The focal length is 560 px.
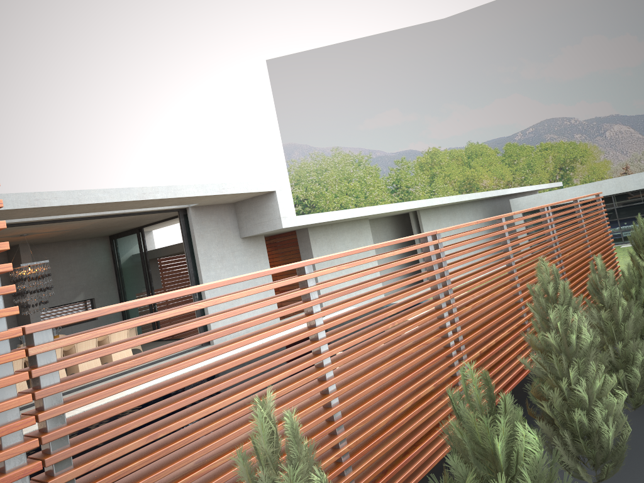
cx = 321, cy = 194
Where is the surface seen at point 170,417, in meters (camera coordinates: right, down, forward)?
(-0.74, 1.10, 2.74)

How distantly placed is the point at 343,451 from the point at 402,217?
809 inches

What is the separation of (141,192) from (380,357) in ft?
24.9

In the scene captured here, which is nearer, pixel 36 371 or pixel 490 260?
pixel 36 371

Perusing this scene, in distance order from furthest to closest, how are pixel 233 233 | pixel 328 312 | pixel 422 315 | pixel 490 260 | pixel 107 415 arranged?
pixel 233 233, pixel 490 260, pixel 422 315, pixel 328 312, pixel 107 415

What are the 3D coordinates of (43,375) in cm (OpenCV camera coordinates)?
(-112, 73, 224)

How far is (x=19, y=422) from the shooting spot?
2103 mm

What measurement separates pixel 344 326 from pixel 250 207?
10186mm

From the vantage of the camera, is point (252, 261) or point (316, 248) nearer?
point (252, 261)

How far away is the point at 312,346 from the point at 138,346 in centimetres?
1122

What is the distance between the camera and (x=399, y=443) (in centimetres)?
409

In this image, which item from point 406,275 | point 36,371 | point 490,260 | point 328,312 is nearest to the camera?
point 36,371

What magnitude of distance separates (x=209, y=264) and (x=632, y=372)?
9432 mm

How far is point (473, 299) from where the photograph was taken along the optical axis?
5655 mm

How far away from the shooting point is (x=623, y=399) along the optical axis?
4801mm

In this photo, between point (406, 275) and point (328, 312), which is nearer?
point (328, 312)

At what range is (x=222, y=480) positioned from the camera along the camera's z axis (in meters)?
2.75

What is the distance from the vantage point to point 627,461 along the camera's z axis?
613 centimetres

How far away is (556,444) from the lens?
15.2 feet

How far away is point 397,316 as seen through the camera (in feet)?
14.6

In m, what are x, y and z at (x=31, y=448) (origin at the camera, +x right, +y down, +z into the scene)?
(-1.11, 0.97, 2.12)

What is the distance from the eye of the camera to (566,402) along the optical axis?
4594mm

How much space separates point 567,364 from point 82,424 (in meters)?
4.15
